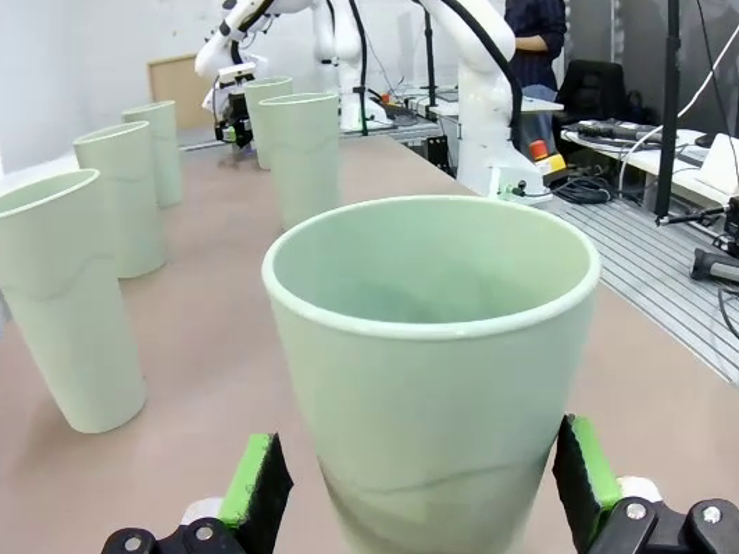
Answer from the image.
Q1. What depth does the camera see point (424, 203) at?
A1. ~16.4 centimetres

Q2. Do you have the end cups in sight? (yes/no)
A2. Yes

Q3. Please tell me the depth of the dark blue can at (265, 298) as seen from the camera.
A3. Dark blue can not visible

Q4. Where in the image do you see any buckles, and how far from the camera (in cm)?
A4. Buckles not found

